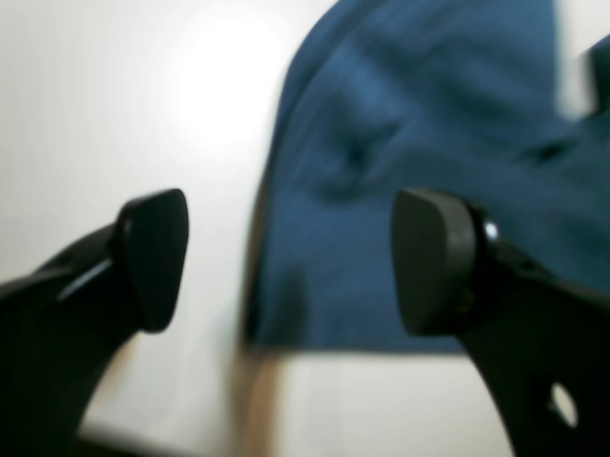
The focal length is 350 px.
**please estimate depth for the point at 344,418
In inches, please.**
7.1 inches.

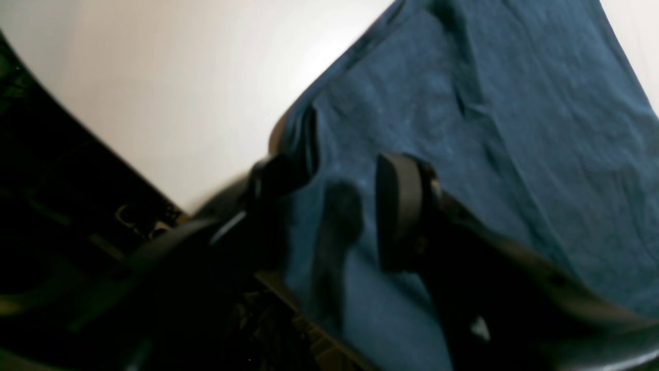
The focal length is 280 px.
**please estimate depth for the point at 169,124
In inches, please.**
4.5 inches.

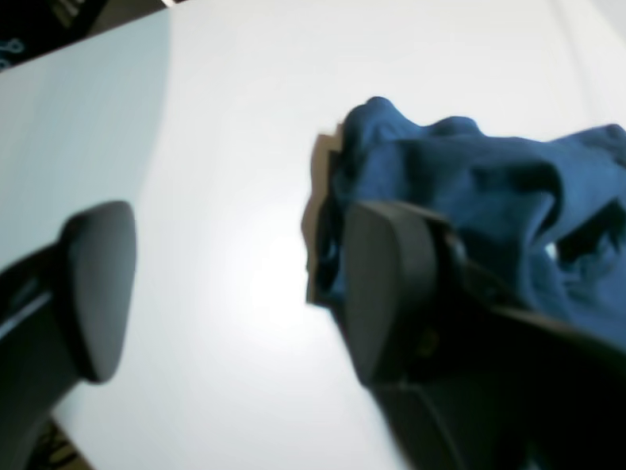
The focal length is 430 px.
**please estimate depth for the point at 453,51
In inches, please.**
17.5 inches.

